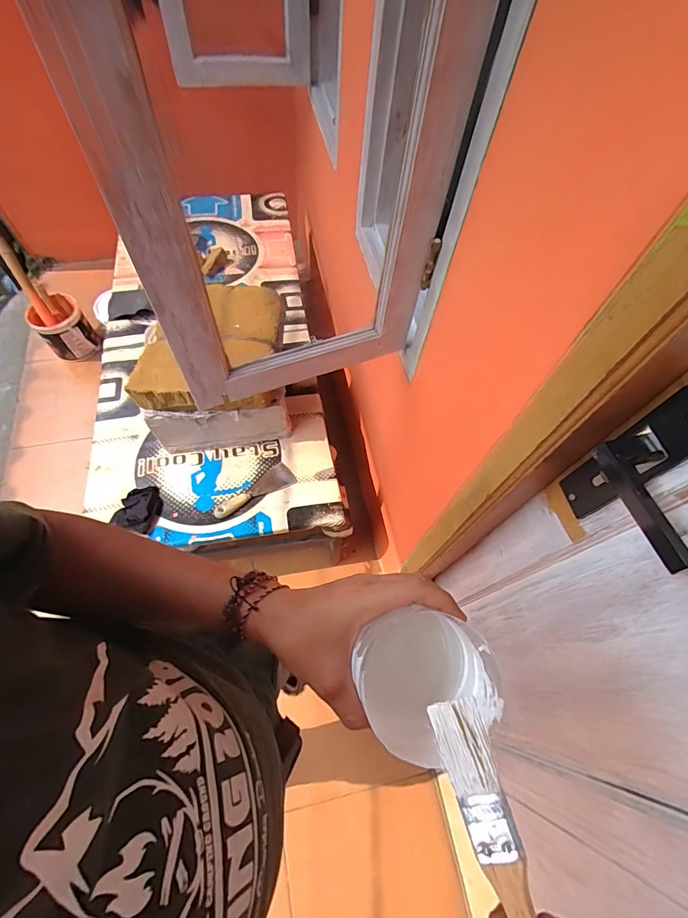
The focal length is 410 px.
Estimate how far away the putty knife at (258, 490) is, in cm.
98.4
